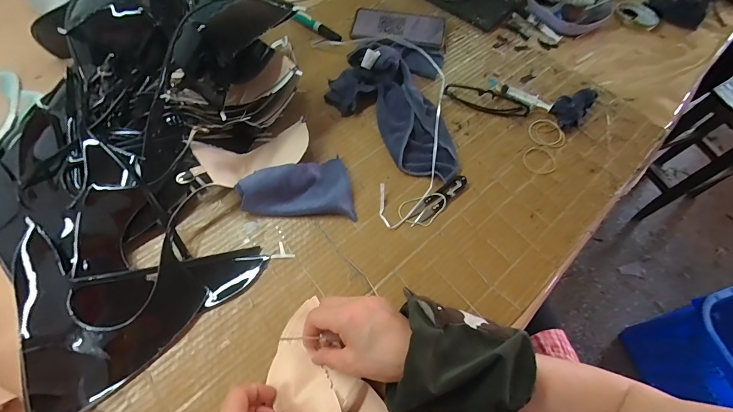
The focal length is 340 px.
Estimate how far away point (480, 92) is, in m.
0.53
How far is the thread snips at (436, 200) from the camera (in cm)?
46.6
